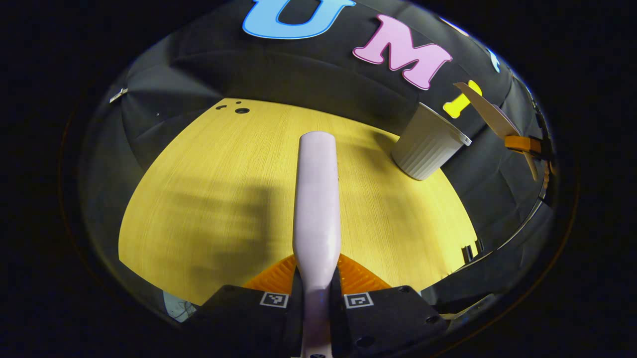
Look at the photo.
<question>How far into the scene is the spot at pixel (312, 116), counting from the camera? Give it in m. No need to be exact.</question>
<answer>0.58 m</answer>
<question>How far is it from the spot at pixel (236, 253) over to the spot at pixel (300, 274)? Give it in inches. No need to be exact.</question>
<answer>6 in</answer>
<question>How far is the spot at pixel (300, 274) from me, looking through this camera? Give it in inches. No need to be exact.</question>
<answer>4 in</answer>
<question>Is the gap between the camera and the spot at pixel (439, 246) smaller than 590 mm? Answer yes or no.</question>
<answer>Yes</answer>
